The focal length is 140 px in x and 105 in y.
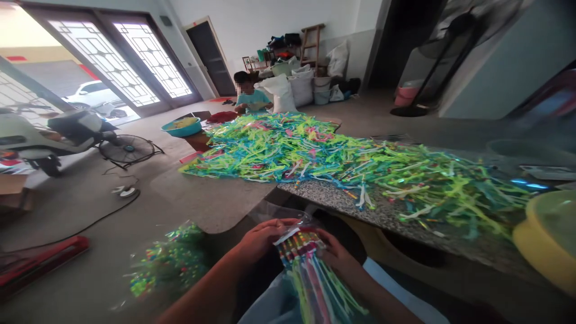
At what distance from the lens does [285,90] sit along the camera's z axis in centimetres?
242.6

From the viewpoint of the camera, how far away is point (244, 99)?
1666 millimetres

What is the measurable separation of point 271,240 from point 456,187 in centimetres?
60.4

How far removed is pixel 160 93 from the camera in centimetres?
414.5

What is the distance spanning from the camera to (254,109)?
156.1 centimetres

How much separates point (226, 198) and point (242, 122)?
0.69m

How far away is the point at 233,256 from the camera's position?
0.29 meters

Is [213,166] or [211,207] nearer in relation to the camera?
[211,207]

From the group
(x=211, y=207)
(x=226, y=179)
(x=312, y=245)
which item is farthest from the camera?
(x=226, y=179)

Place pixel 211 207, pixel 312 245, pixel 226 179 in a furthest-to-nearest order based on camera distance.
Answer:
pixel 226 179 > pixel 211 207 > pixel 312 245

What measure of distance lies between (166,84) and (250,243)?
19.765ft

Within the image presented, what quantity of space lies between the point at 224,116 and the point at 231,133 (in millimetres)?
592

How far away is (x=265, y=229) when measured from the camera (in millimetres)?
315

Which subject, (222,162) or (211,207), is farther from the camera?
(222,162)

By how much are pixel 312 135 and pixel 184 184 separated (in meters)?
0.74

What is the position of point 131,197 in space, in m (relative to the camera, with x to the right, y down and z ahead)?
(-1.515, 0.443, 1.442)

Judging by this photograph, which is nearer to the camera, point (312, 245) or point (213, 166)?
point (312, 245)

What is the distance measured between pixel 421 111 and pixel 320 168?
8.120 ft

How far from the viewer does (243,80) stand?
146.1 centimetres

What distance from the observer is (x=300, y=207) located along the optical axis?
0.77 meters

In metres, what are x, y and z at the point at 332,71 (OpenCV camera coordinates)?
(0.961, -2.316, 2.675)

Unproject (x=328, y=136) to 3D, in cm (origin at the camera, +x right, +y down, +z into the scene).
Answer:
(25.8, -20.2, 78.5)

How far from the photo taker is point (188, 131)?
114.7 cm
